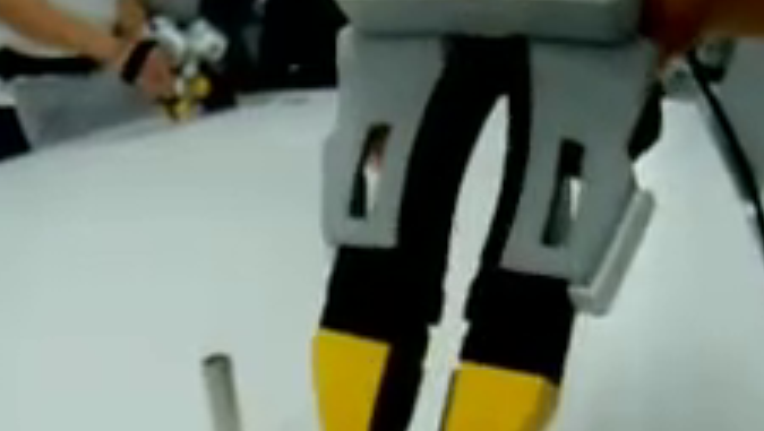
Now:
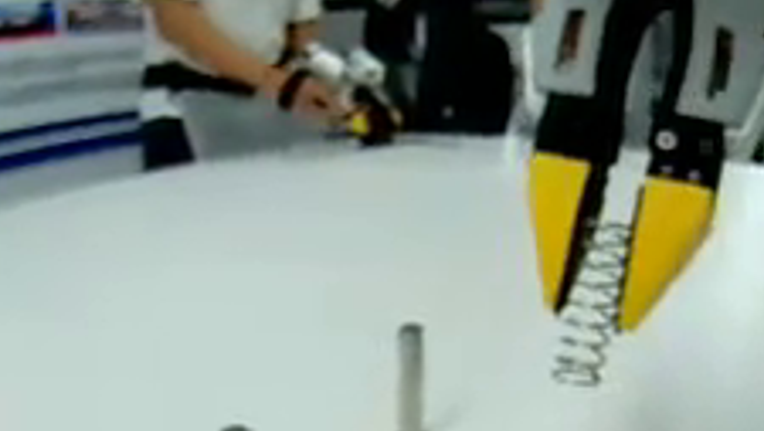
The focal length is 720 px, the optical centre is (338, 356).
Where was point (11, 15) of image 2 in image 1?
out of view
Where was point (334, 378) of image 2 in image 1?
[156, 406]
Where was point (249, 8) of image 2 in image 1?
out of view
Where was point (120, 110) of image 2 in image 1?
out of view
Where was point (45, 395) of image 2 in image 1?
out of view
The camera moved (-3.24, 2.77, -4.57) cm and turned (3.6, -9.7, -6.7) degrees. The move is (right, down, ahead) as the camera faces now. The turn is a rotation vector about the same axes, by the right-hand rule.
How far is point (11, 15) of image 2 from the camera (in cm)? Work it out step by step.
Same point in image 1: out of view, so can't triangulate
Estimated depth: about 201.1 cm
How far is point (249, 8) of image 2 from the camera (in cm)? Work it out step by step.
Same point in image 1: out of view, so can't triangulate
Estimated depth: about 136.4 cm
